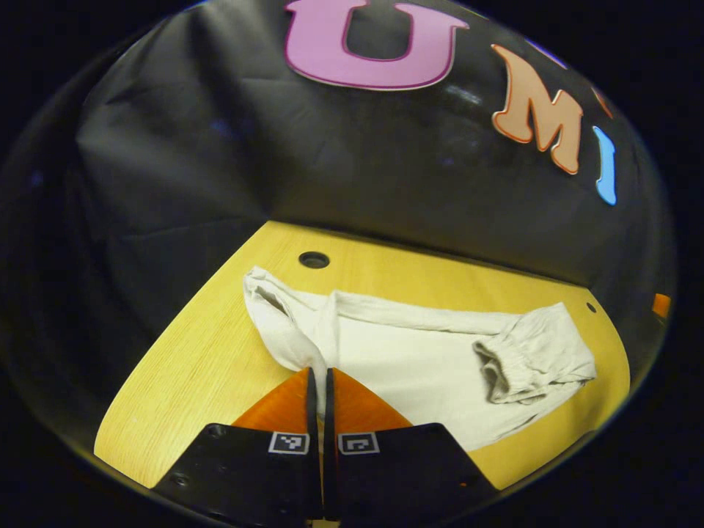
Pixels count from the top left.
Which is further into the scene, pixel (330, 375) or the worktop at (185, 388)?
worktop at (185, 388)
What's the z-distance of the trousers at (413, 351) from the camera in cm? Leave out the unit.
24.5
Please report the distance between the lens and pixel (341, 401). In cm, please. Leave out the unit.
10.1
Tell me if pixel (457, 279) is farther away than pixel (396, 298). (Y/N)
Y
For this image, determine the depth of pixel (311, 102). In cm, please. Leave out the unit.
30.4
